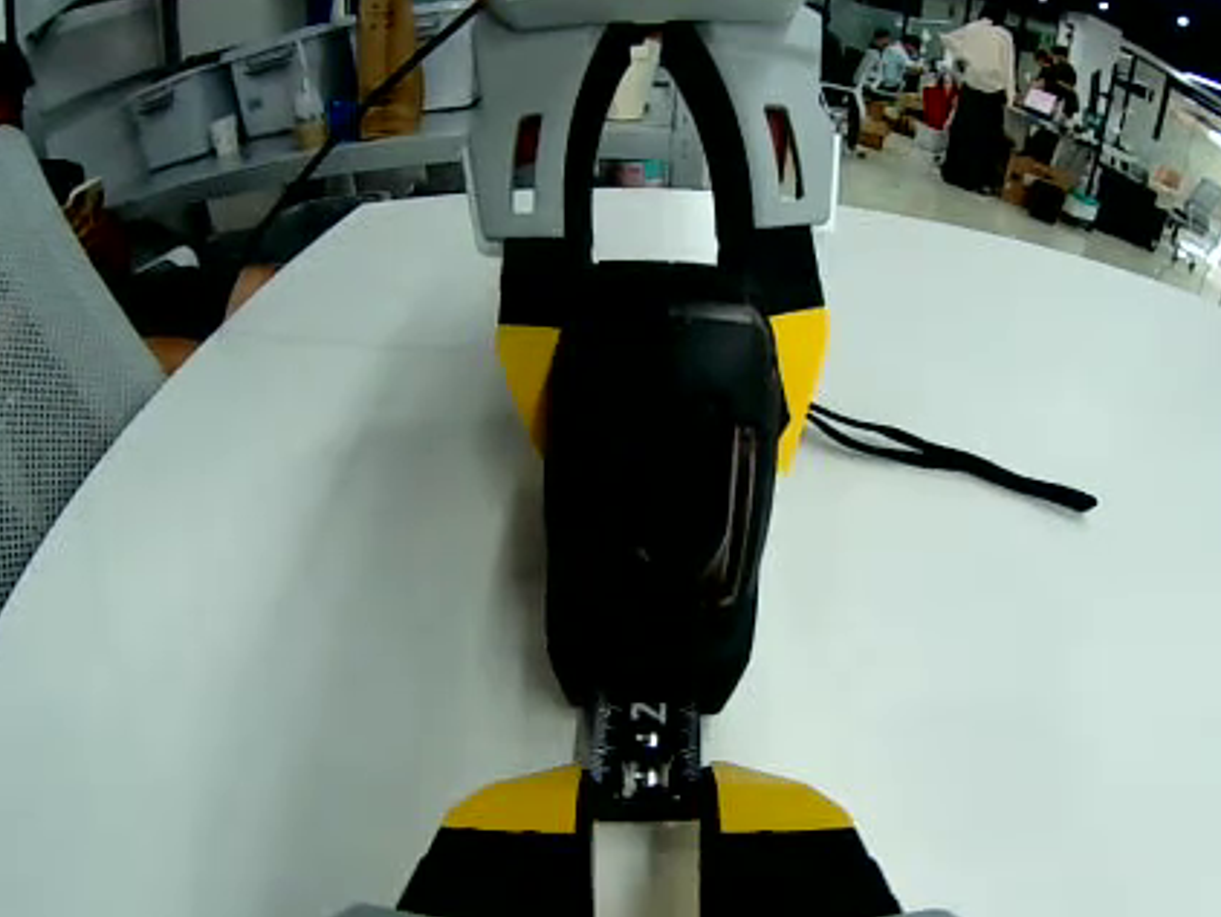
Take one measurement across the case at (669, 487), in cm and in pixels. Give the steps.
Actual size ≈ 4.3 cm
Edge pixels: (545, 482), (773, 492)
Apparent size = √((773 − 545)² + (492 − 482)²) = 228 px
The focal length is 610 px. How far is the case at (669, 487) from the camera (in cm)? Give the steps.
Depth = focal length × actual size / apparent size = 610 × 4.3 / 228 = 11.5 cm
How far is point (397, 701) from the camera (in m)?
0.140
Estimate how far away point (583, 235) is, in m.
0.152
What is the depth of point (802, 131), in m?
0.141
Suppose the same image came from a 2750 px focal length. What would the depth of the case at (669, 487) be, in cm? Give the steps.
Depth = focal length × actual size / apparent size = 2750 × 4.3 / 228 = 51.9 cm
